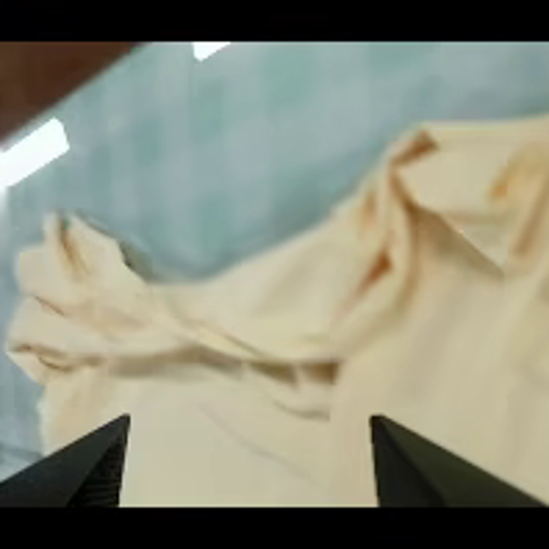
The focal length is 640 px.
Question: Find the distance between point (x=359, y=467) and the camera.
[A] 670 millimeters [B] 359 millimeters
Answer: [B]

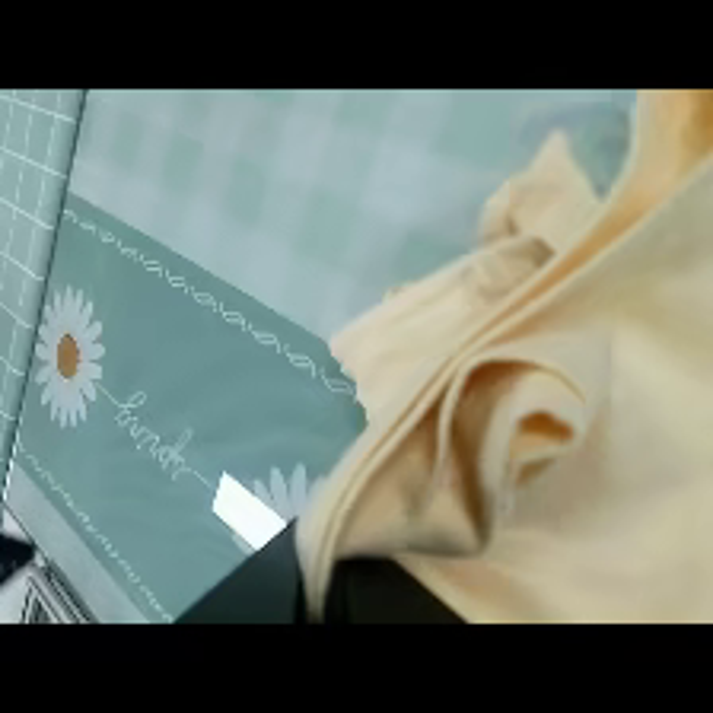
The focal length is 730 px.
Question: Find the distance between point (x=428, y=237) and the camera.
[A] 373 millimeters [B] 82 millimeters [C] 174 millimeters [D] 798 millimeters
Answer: [A]

